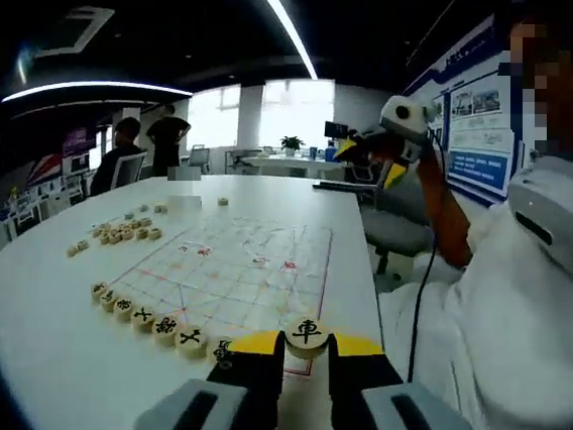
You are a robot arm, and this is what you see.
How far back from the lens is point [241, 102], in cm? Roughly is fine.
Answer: 470 centimetres
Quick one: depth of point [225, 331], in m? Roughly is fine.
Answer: 0.15 metres
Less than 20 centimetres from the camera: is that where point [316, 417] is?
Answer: yes
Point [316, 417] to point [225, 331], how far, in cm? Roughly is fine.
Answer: 10 centimetres
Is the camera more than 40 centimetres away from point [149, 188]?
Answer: yes
